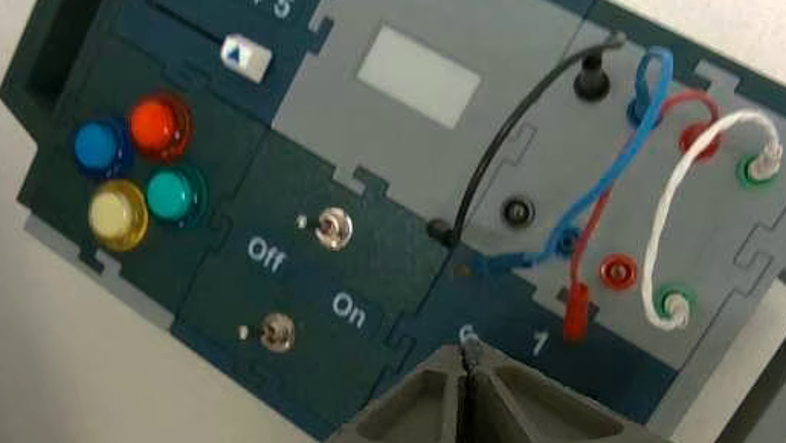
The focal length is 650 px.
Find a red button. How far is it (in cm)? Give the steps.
Position in the image: (161, 113)
Opposite edges: (161, 95), (161, 161)
Span in the image = 161 - 95 = 66 px
Real span: about 3.0 cm
Depth = focal length * real span / span in the image = 650 * 3.0 / 66 = 29.5 cm
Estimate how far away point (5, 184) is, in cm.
43.7
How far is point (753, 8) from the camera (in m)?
0.31
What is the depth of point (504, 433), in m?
0.10
